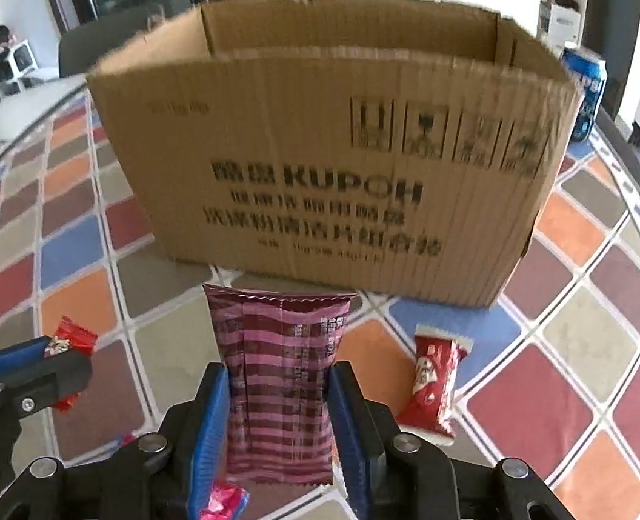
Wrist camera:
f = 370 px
Prompt: Report the depth value at the spot at pixel [20, 271].
A: 6.2 in B: 2.1 in C: 10.6 in D: 3.6 in
Response: C: 10.6 in

Prompt: What distance is the spot at pixel [530, 8] from the camera at?
A: 20.8 in B: 68.5 in C: 37.7 in
Response: C: 37.7 in

Prompt: How far is the spot at pixel [582, 332] to the spot at pixel [20, 271]?
A: 27.5 in B: 8.3 in C: 18.4 in D: 12.3 in
Response: C: 18.4 in

Prompt: what depth is the spot at pixel [582, 332] at
A: 8.1 in B: 11.9 in C: 17.4 in
Response: A: 8.1 in

Prompt: Estimate the camera's range to the spot at pixel [76, 268].
A: 6.1 in B: 10.5 in
Response: B: 10.5 in

